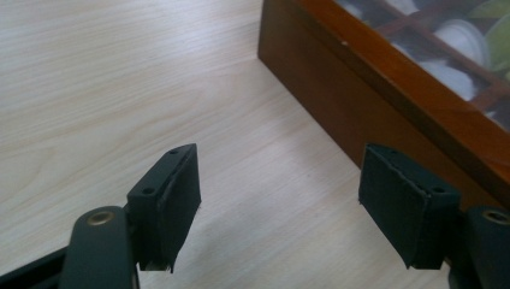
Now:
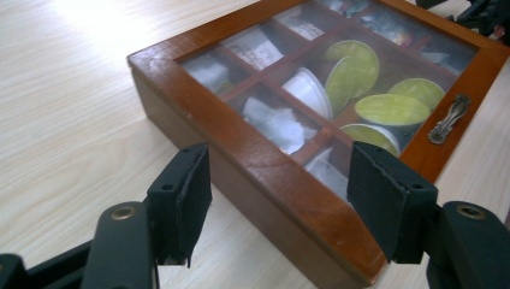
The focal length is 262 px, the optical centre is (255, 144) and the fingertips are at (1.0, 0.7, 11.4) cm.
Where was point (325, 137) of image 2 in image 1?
[497, 94]
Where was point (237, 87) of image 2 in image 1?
[386, 26]
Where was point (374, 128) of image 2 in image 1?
out of view
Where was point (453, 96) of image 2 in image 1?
out of view
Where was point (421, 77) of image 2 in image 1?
out of view
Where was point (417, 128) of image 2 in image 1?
out of view
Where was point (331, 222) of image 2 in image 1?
out of view
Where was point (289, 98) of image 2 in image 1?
[445, 47]
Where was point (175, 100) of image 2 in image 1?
[326, 25]
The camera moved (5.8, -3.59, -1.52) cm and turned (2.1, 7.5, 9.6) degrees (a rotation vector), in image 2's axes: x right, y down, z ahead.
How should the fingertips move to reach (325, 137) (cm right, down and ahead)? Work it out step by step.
Same point in image 1: (497, 94)
Lens distortion: small
Corrected for the turn = (497, 94) rotated by (-2.1, -7.5, -9.6) degrees = (429, 76)
Disparity in x = 429 - 325 = 104 px
Pixels from centre = 429 - 255 = 174 px
Depth = (focal length · move right - pixels from centre · move ahead) / disparity = (262 · 5.8 - 174 · (-1.52)) / 104 = (1519.6 - (-264.48)) / 104 = 1784.08 / 104 = 17.2 cm
Right of the camera = (x - centre x) · depth / focal length = (325 - 255) · 17.2 / 262 = 4.6 cm
Down from the camera = (y - centre y) · depth / focal length = (137 - 144) · 17.2 / 262 = -0.5 cm
From the fingertips = (right, down, depth) - fingertips = (4.6, -0.5, 17.2) - (1.0, 0.7, 11.4) = (3.6, -1.2, 5.8) cm
Would the fingertips close on that exact spot? no
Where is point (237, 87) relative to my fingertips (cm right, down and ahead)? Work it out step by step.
Same point in image 1: (386, 26)
Lens distortion: small
Corrected for the turn = (386, 26) rotated by (-2.1, -7.5, -9.6) degrees = (325, 27)
Disparity in x = 325 - 237 = 88 px
Pixels from centre = 325 - 255 = 70 px
Depth = (focal length · move right - pixels from centre · move ahead) / disparity = (262 · 5.8 - 70 · (-1.52)) / 88 = (1519.6 - (-106.4)) / 88 = 1626 / 88 = 18.5 cm
Right of the camera = (x - centre x) · depth / focal length = (237 - 255) · 18.5 / 262 = -1.3 cm
Down from the camera = (y - centre y) · depth / focal length = (87 - 144) · 18.5 / 262 = -4.0 cm
From the fingertips = (right, down, depth) - fingertips = (-1.3, -4.0, 18.5) - (1.0, 0.7, 11.4) = (-2.3, -4.7, 7.1) cm
Would the fingertips close on that exact spot? no
